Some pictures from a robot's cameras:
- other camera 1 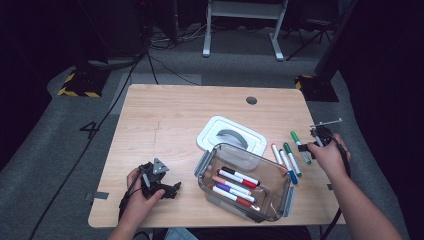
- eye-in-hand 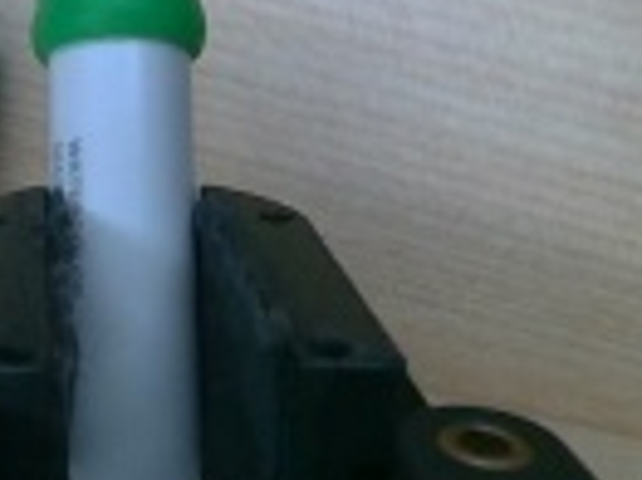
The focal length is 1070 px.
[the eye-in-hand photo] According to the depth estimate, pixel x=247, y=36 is 156 millimeters from the camera.
